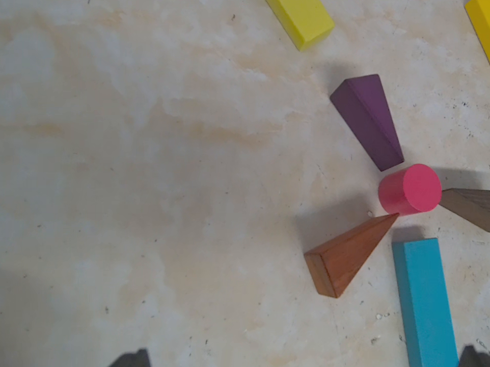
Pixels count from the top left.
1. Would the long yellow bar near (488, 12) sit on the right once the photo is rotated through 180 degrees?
no
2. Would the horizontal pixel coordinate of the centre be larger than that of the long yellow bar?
no
